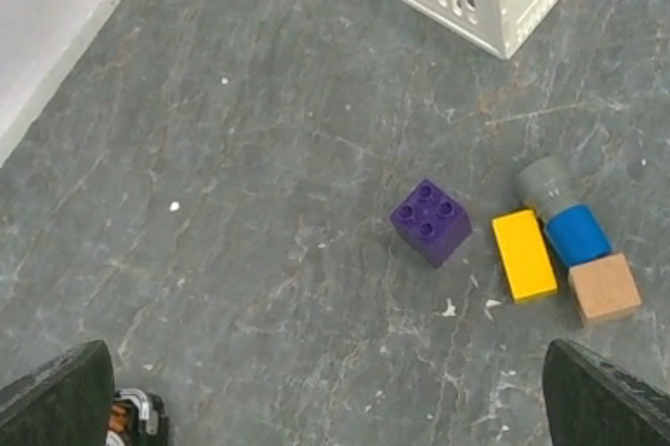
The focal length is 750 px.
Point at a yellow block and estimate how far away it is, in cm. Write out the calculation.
Pixel: (516, 229)
Endpoints: (511, 213), (537, 298)
Size in pixels = √((537 - 511)² + (298 - 213)²) = 89 px
Actual size ≈ 5.2 cm
Distance = focal length · actual size / size in pixels = 750 · 5.2 / 89 = 43.8 cm
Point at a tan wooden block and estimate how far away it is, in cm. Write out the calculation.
Pixel: (603, 282)
Endpoints: (595, 261), (615, 318)
Size in pixels = √((615 - 595)² + (318 - 261)²) = 60 px
Actual size ≈ 3.2 cm
Distance = focal length · actual size / size in pixels = 750 · 3.2 / 60 = 40.0 cm
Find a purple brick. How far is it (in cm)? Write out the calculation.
Pixel: (429, 217)
Endpoints: (407, 199), (457, 245)
Size in pixels = √((457 - 407)² + (245 - 199)²) = 68 px
Actual size ≈ 4.0 cm
Distance = focal length · actual size / size in pixels = 750 · 4.0 / 68 = 44.1 cm
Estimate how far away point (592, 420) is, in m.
0.12
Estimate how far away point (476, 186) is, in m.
0.47
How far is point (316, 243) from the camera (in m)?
0.48
